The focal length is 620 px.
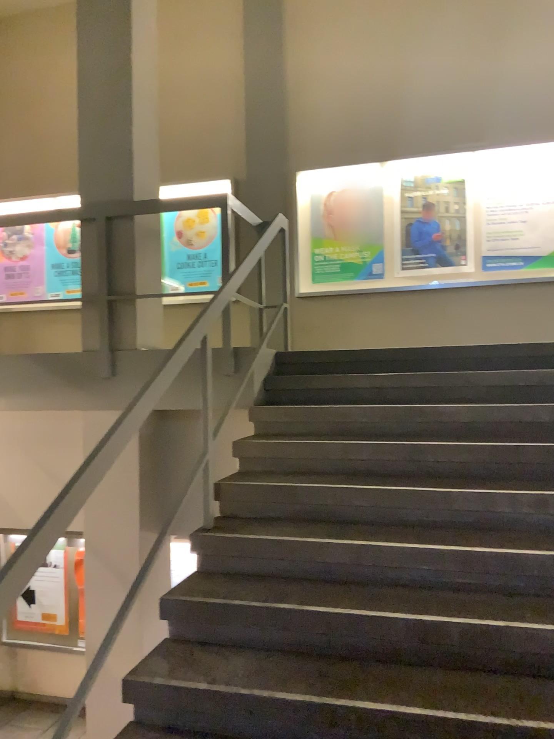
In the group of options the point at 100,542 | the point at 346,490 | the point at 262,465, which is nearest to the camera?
the point at 346,490

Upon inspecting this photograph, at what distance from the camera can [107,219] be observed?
3.75m

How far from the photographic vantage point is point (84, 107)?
3.75 metres

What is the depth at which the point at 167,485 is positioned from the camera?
153 inches

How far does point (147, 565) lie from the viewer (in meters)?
3.80

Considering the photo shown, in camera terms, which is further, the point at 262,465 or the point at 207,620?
the point at 262,465

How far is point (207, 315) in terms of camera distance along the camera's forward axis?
2795mm

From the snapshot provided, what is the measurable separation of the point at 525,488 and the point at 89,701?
9.29 feet

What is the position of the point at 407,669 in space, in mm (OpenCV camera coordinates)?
(426, 1001, 1998)

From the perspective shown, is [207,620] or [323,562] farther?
[323,562]

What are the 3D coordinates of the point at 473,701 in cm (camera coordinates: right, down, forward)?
(59, 101, 183)

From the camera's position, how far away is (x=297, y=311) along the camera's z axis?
4.37m

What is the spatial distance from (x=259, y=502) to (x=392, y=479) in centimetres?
61

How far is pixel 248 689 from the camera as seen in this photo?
1.90 m

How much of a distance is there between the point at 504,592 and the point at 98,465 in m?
1.49

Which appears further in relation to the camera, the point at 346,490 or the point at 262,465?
the point at 262,465

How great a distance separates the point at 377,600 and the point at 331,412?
1276 mm

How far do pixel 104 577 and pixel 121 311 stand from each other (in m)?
1.60

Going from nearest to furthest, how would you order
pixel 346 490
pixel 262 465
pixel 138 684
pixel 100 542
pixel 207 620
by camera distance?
1. pixel 138 684
2. pixel 207 620
3. pixel 346 490
4. pixel 262 465
5. pixel 100 542

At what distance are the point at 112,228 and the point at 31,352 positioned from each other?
94 centimetres

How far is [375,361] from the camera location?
3.81m

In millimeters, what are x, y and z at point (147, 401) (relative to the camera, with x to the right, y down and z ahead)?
(-438, 136, 2094)

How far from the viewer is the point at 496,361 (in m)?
3.62
